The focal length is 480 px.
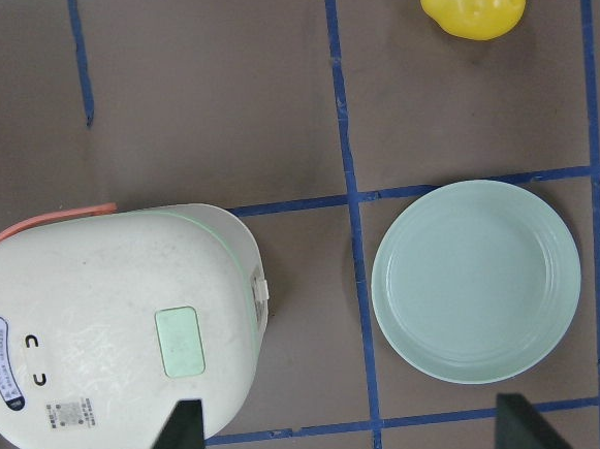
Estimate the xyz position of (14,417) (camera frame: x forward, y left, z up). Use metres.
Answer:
(0.315, 0.187, -0.127)

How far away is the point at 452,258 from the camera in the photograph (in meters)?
0.469

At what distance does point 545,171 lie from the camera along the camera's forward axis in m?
0.462

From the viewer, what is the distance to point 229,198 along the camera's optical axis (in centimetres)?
47.9

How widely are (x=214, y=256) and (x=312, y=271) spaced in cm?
18.9

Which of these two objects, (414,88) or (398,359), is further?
(398,359)

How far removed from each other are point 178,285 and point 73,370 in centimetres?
8.8

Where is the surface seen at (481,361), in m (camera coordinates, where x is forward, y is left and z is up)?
(0.476, -0.184, -0.139)

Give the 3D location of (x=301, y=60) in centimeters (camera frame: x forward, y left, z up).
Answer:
(46.0, -0.1, 15.8)

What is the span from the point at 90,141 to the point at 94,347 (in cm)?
24.7

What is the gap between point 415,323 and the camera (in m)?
0.474

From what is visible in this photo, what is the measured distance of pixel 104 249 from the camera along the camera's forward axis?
30.4 centimetres

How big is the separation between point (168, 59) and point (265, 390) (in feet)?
1.143

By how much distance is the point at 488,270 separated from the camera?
469 mm

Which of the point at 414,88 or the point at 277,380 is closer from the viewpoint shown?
the point at 414,88

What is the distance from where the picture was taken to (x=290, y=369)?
1.632ft

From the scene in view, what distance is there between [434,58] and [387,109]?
0.213ft

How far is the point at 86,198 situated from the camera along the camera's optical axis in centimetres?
48.5

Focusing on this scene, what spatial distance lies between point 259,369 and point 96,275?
0.245m

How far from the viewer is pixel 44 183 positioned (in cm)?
48.5

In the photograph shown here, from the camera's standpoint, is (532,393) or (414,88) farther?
(532,393)
